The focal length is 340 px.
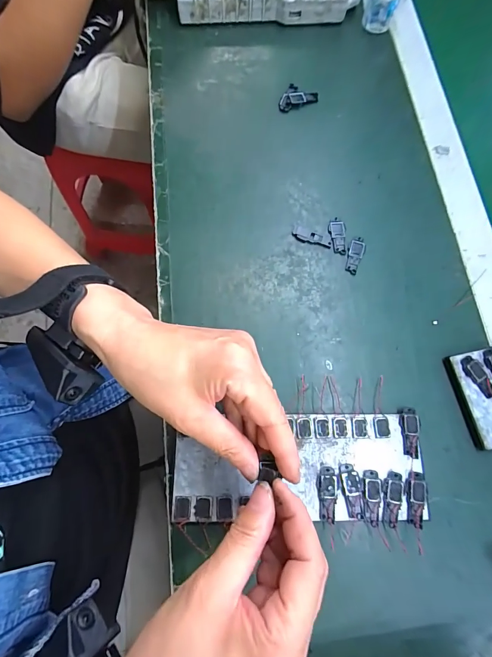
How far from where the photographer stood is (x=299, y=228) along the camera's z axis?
346mm

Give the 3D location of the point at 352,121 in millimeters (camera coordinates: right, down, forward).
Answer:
(121, -235, 389)

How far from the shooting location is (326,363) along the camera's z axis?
1.020 feet

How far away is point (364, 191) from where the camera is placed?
0.362m

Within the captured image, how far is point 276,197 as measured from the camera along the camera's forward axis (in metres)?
0.359

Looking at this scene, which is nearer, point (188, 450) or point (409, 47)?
point (188, 450)

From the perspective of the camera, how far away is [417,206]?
364 mm

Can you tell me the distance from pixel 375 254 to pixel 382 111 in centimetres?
18.8

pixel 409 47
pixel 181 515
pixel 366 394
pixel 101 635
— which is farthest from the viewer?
pixel 409 47

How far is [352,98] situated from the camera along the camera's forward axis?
395 mm

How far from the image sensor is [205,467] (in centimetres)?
27.8

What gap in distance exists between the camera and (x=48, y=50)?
1.387 feet

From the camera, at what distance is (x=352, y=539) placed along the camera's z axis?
27.1 centimetres

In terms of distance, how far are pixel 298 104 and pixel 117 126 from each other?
355 mm

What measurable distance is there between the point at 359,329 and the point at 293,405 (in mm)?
94

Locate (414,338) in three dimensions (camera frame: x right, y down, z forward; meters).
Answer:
(0.157, 0.009, 0.320)

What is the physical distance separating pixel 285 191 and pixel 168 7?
0.291 metres

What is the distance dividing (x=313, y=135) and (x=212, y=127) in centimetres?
11.3

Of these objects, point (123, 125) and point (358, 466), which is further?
point (123, 125)

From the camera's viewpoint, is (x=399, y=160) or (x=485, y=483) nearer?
(x=485, y=483)

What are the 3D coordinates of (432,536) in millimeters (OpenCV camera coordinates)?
(149, 166, 274)

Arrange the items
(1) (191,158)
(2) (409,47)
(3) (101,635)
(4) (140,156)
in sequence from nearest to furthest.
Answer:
1. (3) (101,635)
2. (1) (191,158)
3. (2) (409,47)
4. (4) (140,156)
